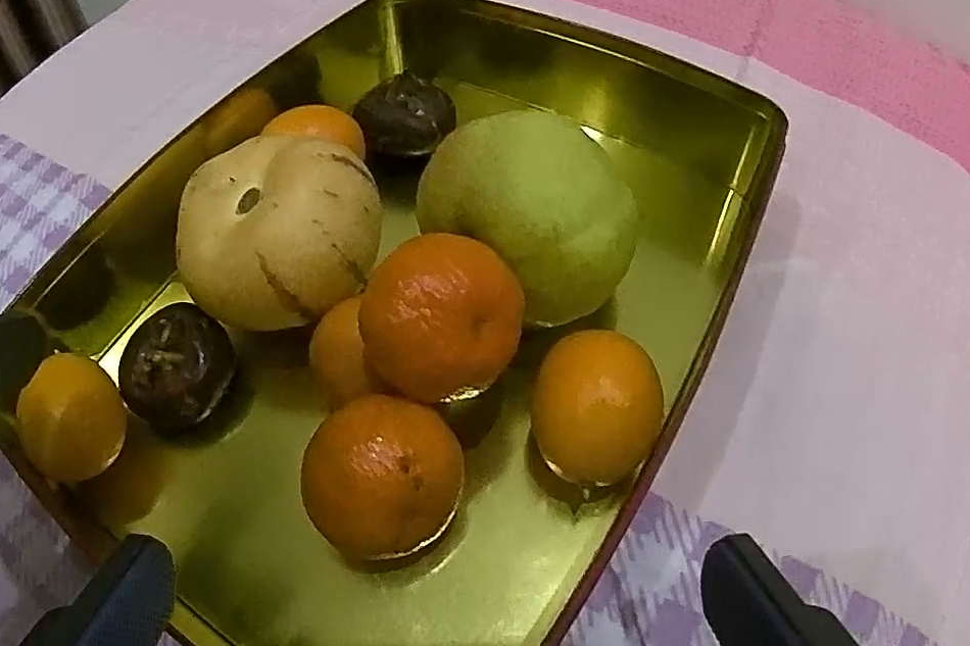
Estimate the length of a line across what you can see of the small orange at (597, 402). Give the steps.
Actual span ≈ 4.1 cm
Edge pixels: (597, 330), (597, 487)
Span in pixels = 487 − 330 = 157 px
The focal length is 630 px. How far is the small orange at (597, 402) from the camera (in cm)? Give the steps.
Depth = focal length × actual span / span in pixels = 630 × 4.1 / 157 = 16.5 cm
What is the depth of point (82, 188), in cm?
25.4
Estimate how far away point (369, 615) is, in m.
0.159
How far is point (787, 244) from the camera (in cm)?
21.7
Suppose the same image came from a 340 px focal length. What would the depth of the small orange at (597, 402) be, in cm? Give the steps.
Depth = focal length × actual span / span in pixels = 340 × 4.1 / 157 = 8.9 cm
